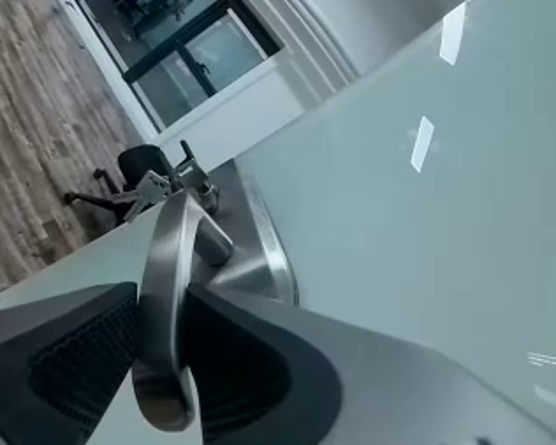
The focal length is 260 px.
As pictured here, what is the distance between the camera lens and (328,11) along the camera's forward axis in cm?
207.7

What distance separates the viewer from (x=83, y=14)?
75.71 inches

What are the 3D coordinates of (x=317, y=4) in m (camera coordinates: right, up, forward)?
(0.523, 1.911, 2.044)

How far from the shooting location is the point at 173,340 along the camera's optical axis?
0.093m

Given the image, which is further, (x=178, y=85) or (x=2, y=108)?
(x=178, y=85)

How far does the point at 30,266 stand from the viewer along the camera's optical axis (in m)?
0.796

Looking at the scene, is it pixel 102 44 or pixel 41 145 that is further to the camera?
pixel 102 44

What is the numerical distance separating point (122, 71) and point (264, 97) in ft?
5.518

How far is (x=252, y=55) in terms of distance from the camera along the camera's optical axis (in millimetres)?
2445

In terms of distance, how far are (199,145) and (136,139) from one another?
64.4 centimetres

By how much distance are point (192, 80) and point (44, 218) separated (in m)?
2.186

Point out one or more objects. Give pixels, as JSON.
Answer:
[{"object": "steel lever handle", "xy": [171, 231]}]

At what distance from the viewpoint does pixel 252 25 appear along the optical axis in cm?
231.6

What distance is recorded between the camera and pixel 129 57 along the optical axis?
7.566 ft

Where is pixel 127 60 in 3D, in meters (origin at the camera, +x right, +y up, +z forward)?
(-1.609, 1.853, 2.312)

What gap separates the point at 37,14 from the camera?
1.251m

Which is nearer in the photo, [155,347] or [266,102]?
[155,347]

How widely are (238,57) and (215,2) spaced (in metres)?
0.686
